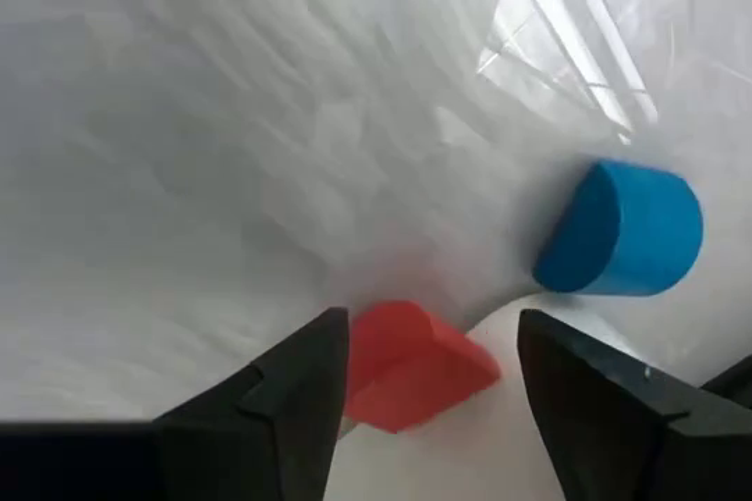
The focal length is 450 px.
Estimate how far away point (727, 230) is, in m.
0.153
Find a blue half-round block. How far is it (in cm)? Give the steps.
Position in the image: (620, 230)
Edges: (609, 293), (636, 164)
Span in pixels = sqrt((636 - 609)**2 + (293 - 164)**2) = 132 px
Actual span ~ 3.5 cm
Distance = focal length * actual span / span in pixels = 450 * 3.5 / 132 = 11.9 cm
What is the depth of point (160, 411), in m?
0.140
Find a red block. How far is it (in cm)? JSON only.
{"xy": [411, 368], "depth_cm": 11.6}
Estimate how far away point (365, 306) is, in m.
0.133
